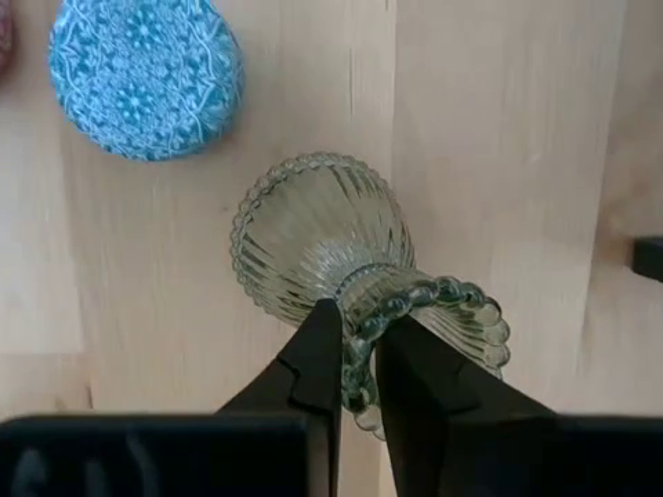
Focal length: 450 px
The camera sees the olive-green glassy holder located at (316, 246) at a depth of fifteen centimetres.
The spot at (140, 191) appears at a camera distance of nineteen centimetres.
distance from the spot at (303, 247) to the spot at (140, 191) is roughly eight centimetres
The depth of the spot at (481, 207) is twenty centimetres.
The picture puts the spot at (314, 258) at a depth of fifteen centimetres.
